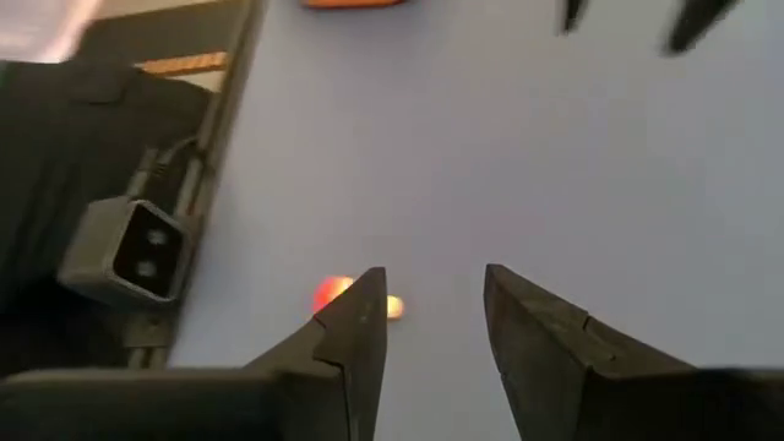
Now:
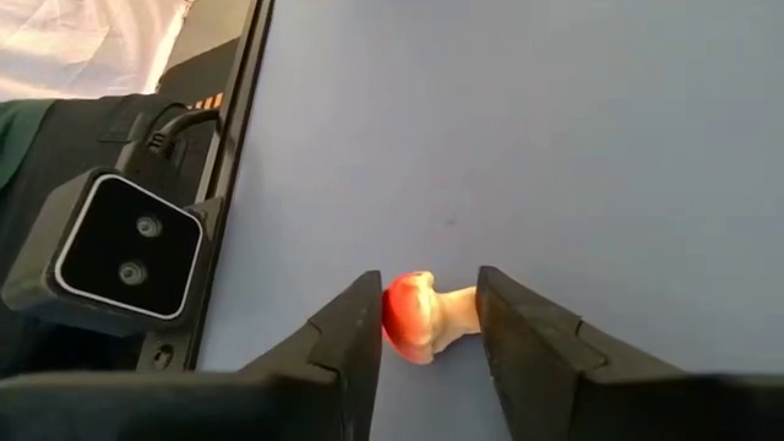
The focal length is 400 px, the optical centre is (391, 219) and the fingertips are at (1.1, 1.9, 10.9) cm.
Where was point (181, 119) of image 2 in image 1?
[176, 150]
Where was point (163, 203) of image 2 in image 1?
[166, 220]
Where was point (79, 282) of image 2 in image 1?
[118, 273]
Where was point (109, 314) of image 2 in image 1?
[129, 295]
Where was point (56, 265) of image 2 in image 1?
[110, 262]
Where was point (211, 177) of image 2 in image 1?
[191, 197]
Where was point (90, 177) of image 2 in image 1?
[126, 200]
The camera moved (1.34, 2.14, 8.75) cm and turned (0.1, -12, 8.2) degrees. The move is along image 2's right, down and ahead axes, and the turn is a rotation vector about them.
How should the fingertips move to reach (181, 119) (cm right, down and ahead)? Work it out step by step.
In image 1: (176, 150)
Lens distortion: small
Without the rotation = (176, 150) rotated by (-0.1, 12, -8.2) degrees = (267, 180)
Parallax in x = 267 - 181 = 86 px
Pixels from centre = 267 - 391 = -124 px
Depth = (focal length * move right - pixels from centre * move ahead) / parallax = (400 * 1.34 - (-124) * 8.75) / 86 = (536 - (-1085)) / 86 = 1621 / 86 = 18.8 cm
Right of the camera = (x - centre x) * depth / focal length = (181 - 391) * 18.8 / 400 = -9.9 cm
Down from the camera = (y - centre y) * depth / focal length = (119 - 219) * 18.8 / 400 = -4.7 cm
From the fingertips = (right, down, depth) - fingertips = (-9.9, -4.7, 18.8) - (1.1, 1.9, 10.9) = (-11.0, -6.6, 7.9) cm
If I closed now, would that point be between the fingertips? no
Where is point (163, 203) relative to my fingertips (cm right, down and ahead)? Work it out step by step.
In image 1: (166, 220)
Lens distortion: small
Without the rotation = (166, 220) rotated by (-0.1, 12, -8.2) degrees = (268, 244)
Parallax in x = 268 - 163 = 105 px
Pixels from centre = 268 - 391 = -123 px
Depth = (focal length * move right - pixels from centre * move ahead) / parallax = (400 * 1.34 - (-123) * 8.75) / 105 = (536 - (-1076.25)) / 105 = 1612.25 / 105 = 15.4 cm
Right of the camera = (x - centre x) * depth / focal length = (163 - 391) * 15.4 / 400 = -8.8 cm
Down from the camera = (y - centre y) * depth / focal length = (203 - 219) * 15.4 / 400 = -0.6 cm
From the fingertips = (right, down, depth) - fingertips = (-8.8, -0.6, 15.4) - (1.1, 1.9, 10.9) = (-9.9, -2.5, 4.5) cm
If I closed now, would that point be between the fingertips? no
